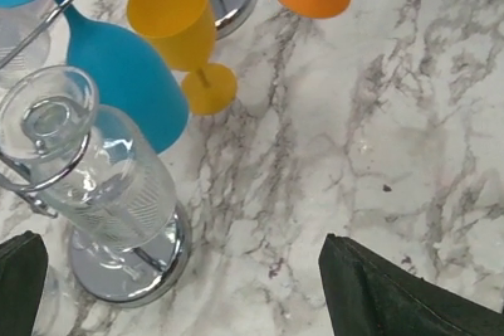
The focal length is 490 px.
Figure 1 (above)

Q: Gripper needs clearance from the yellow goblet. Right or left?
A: right
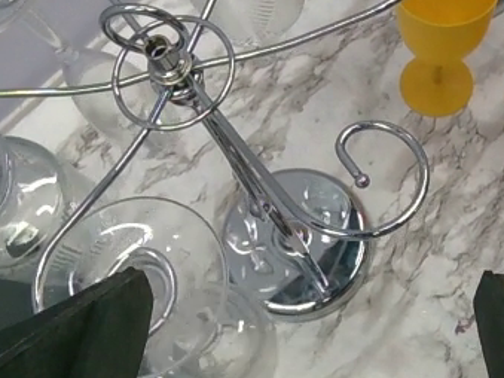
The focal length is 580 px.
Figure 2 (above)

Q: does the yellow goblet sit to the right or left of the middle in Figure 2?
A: right
